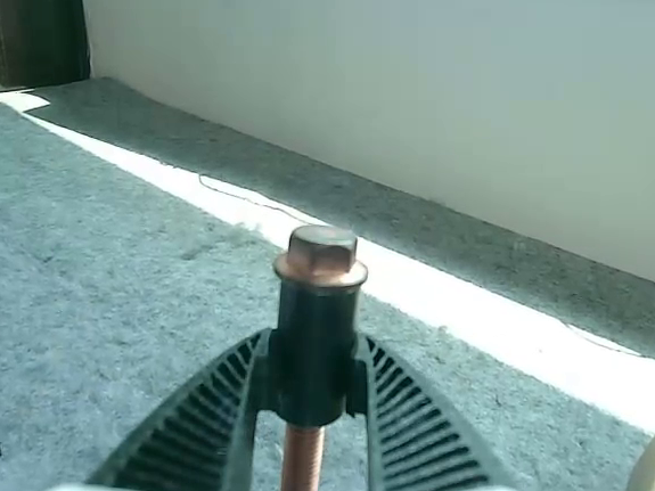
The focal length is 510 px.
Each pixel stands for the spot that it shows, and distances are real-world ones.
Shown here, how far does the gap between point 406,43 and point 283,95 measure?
155 mm

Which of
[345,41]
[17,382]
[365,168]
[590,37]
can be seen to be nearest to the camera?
[17,382]

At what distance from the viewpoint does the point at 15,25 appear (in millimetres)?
629

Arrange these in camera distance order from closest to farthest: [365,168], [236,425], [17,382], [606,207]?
[236,425]
[17,382]
[606,207]
[365,168]

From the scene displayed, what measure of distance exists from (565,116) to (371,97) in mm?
179

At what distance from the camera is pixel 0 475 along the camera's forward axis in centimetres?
22.7

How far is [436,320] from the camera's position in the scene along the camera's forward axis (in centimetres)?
35.0

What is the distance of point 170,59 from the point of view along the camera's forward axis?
25.01 inches

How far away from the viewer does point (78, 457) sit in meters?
0.24

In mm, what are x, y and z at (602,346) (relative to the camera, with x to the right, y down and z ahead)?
(185, 68, 344)

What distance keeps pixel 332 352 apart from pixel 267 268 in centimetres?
26.9

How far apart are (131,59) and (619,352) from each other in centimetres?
64.0

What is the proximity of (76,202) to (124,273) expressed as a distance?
0.12 meters

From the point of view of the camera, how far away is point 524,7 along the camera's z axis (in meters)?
0.40

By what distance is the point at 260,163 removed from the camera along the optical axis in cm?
54.2

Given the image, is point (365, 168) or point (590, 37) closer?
point (590, 37)

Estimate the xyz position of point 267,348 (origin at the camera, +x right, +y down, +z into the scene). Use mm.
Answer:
(-14, 24, 119)

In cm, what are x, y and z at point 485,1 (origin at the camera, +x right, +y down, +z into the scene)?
(12.8, -19.7, 41.4)

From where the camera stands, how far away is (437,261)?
1.361 feet

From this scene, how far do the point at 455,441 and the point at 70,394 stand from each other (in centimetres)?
24.0

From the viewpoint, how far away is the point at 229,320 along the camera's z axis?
12.88 inches

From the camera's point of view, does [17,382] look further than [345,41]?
No
